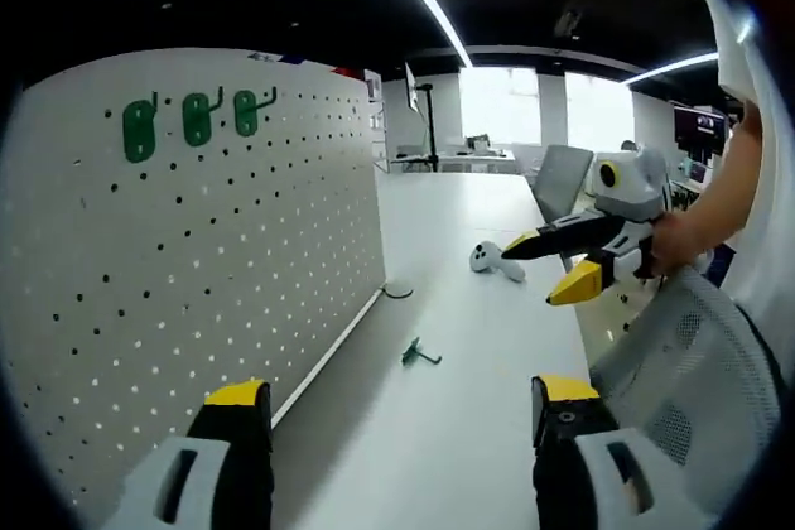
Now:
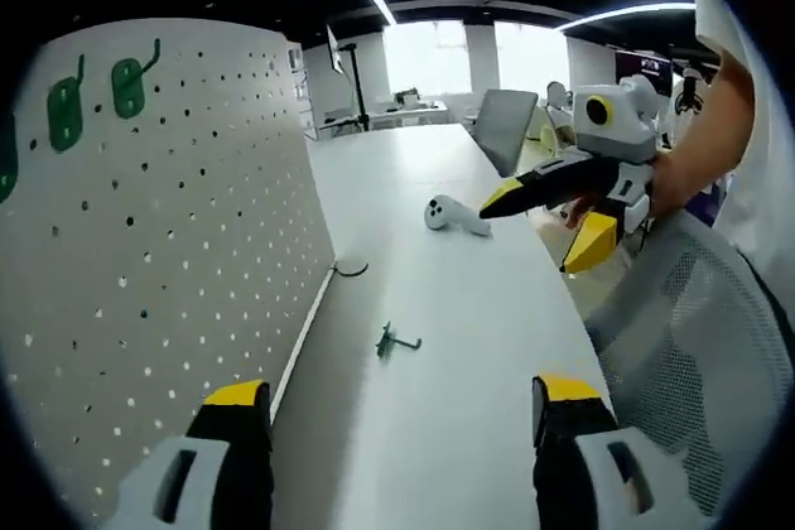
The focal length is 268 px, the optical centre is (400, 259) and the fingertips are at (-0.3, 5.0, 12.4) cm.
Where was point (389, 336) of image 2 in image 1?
[415, 349]
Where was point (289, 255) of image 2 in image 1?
[339, 275]
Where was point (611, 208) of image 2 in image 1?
[602, 258]
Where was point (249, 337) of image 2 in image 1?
[287, 335]
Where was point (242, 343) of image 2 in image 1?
[281, 338]
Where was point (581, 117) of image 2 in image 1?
[597, 180]
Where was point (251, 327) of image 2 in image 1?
[292, 327]
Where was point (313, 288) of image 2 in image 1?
[356, 306]
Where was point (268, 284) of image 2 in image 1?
[314, 296]
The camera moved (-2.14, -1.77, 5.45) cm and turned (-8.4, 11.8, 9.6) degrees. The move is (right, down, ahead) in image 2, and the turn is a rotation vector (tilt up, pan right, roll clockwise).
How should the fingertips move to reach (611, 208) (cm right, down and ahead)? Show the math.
Match in image 1: (602, 258)
Lens distortion: too large to triangulate
Depth ≈ 13.2 cm
Right of the camera ≈ 13.8 cm
Down from the camera ≈ -3.3 cm
Offset = (right, down, depth) − fingertips = (13.8, -3.3, 13.2) − (-0.3, 5.0, 12.4) = (14.1, -8.3, 0.8) cm
If I closed now, would that point be between the fingertips? no
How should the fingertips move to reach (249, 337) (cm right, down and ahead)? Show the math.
Match in image 1: (287, 335)
Lens distortion: too large to triangulate
Depth ≈ 21.3 cm
Right of the camera ≈ -14.1 cm
Down from the camera ≈ 7.3 cm
Offset = (right, down, depth) − fingertips = (-14.1, 7.3, 21.3) − (-0.3, 5.0, 12.4) = (-13.8, 2.3, 8.9) cm
If I closed now, would that point be between the fingertips? no
